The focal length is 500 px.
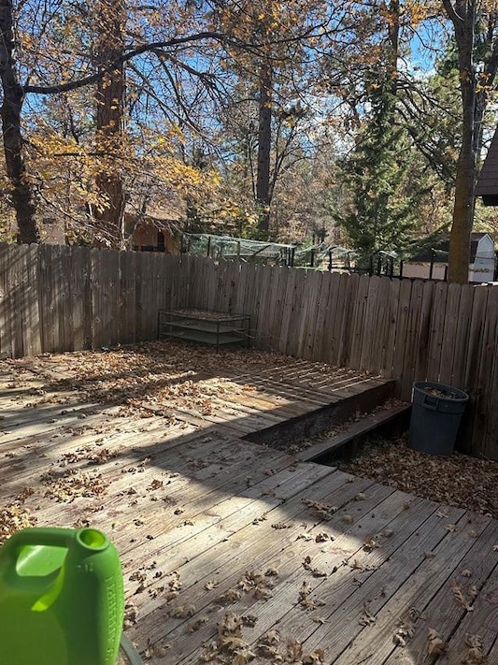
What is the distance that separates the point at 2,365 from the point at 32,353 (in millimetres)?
543

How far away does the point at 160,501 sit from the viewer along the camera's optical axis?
286 cm

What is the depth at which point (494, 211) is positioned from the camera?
27812mm

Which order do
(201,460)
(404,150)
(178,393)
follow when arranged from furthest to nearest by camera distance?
1. (404,150)
2. (178,393)
3. (201,460)

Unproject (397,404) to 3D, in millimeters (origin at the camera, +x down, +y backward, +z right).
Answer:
(839, -5823, 1736)

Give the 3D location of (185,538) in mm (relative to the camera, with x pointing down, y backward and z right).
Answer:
(1021, -2512, -314)

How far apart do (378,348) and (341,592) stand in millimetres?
4258

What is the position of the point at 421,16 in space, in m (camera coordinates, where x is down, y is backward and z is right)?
(-4.72, -7.42, 2.59)

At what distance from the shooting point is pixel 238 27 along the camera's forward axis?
6.62 meters

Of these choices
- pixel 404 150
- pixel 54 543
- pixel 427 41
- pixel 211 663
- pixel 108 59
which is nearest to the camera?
pixel 54 543

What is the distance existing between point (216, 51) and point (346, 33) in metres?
1.98

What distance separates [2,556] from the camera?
3.23 ft

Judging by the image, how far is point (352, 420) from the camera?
5247mm

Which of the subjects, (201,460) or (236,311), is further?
(236,311)

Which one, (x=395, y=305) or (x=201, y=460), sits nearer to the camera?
(x=201, y=460)

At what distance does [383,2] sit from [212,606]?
339 inches

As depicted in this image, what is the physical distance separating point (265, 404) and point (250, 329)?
2734mm

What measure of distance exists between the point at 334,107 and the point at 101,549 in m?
11.3

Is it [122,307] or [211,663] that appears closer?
[211,663]

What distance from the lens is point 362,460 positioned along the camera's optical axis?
4.92m

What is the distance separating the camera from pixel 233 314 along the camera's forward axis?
7590 millimetres

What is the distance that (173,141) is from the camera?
806cm

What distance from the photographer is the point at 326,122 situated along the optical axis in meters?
9.63
